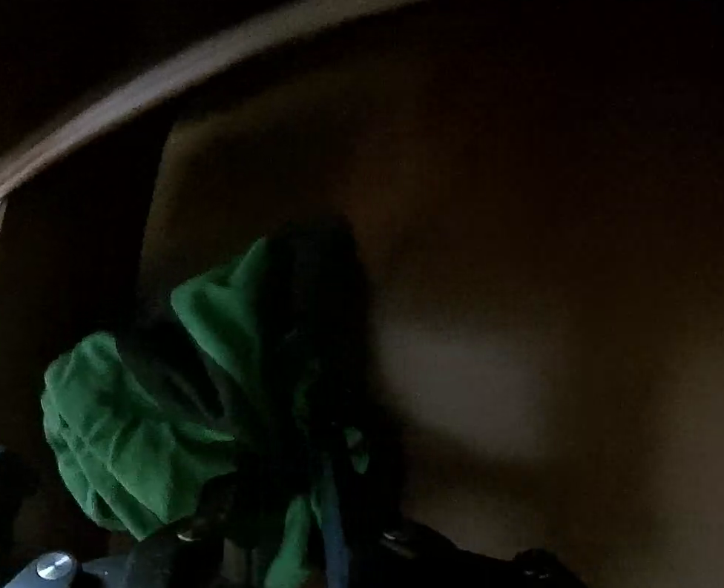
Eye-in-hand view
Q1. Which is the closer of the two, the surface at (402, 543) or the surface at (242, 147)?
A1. surface at (402, 543)

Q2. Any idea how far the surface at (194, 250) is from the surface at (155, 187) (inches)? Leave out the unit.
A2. 2.1

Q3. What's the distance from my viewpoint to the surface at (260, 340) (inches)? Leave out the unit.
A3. 4.6

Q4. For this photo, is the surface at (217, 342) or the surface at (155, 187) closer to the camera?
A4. surface at (217, 342)

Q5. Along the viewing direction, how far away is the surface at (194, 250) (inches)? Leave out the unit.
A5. 7.1

